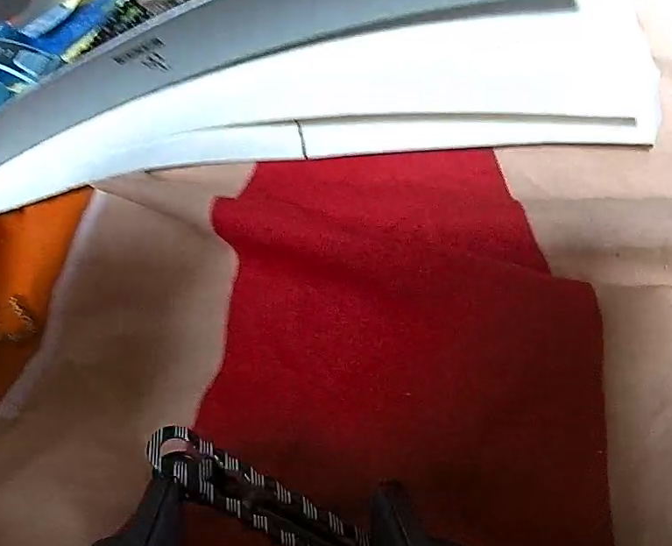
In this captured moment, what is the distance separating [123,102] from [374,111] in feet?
0.374

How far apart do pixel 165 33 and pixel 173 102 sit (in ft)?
0.108

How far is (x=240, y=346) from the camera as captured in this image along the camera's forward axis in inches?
6.22

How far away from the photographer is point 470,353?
13.4 cm

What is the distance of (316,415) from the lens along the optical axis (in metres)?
0.139

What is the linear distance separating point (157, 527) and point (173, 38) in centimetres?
16.8

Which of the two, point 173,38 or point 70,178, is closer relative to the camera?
point 173,38

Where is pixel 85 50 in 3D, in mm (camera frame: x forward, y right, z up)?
(288, -148, 144)

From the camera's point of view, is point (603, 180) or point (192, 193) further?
point (192, 193)

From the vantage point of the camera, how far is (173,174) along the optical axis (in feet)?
0.649

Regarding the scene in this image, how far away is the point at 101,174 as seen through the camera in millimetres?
211

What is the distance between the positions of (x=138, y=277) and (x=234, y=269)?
0.038 metres

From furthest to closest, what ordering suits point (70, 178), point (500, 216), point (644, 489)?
1. point (70, 178)
2. point (500, 216)
3. point (644, 489)

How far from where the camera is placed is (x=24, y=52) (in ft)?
0.755

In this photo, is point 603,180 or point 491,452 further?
point 603,180

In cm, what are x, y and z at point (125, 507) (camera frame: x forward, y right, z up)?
(11.4, -5.0, -5.6)

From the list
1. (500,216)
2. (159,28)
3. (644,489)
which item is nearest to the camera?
(644,489)

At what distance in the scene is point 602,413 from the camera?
11.8cm

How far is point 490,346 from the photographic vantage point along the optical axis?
0.133m

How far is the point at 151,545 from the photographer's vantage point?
0.269 feet

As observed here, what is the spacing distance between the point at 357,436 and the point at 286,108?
0.117m

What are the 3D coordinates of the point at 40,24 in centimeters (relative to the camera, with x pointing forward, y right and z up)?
(33.1, -21.1, 19.6)

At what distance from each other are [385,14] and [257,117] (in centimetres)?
6.0
